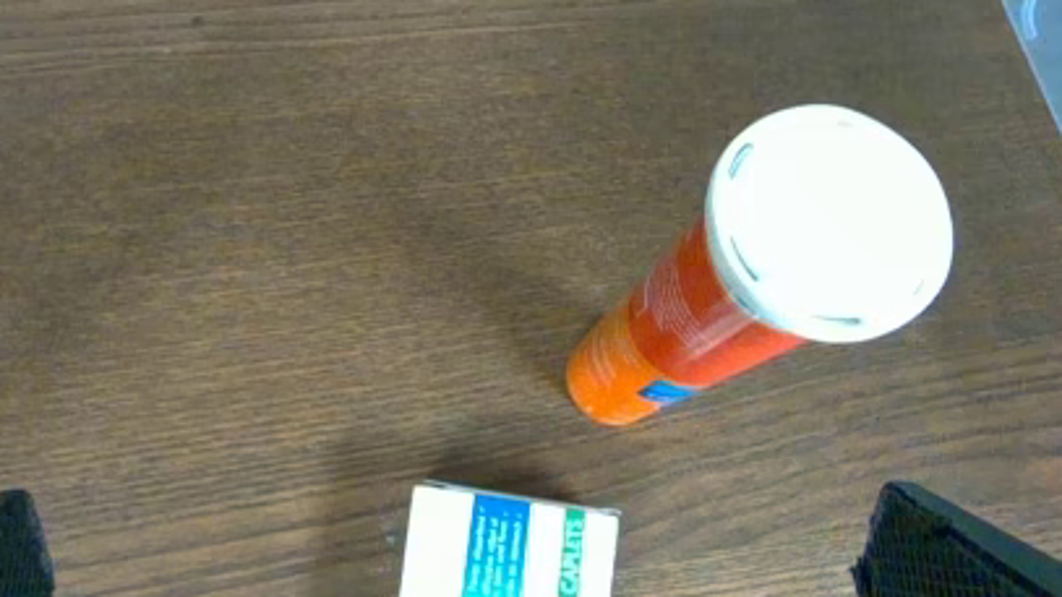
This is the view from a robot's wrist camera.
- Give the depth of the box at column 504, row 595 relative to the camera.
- about 7.8 inches
